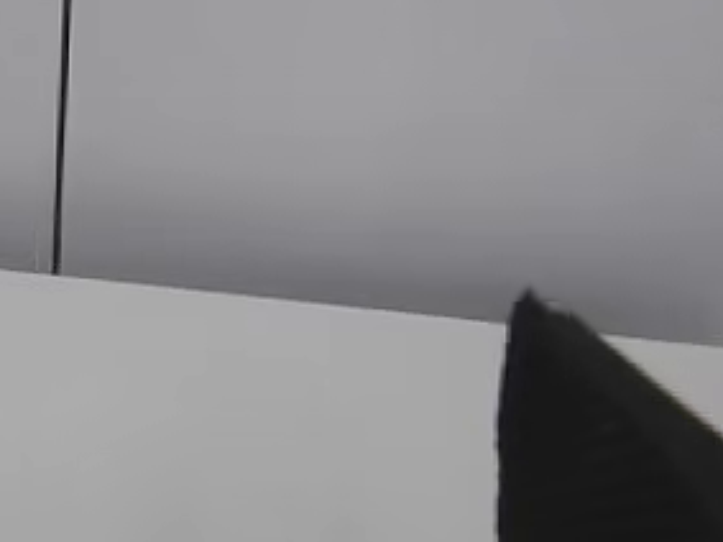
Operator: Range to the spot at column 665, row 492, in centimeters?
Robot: 9.3 cm.
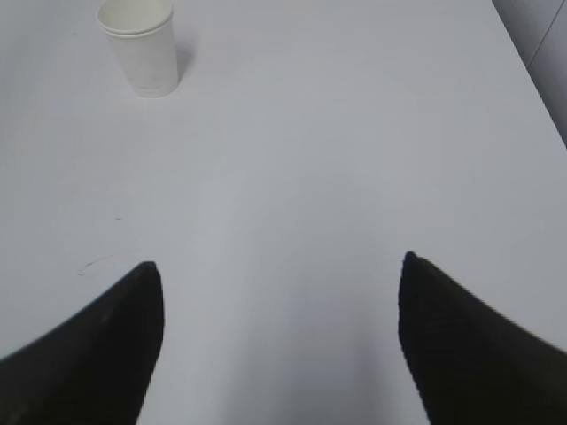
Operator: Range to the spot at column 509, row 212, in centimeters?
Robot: 38.4 cm.
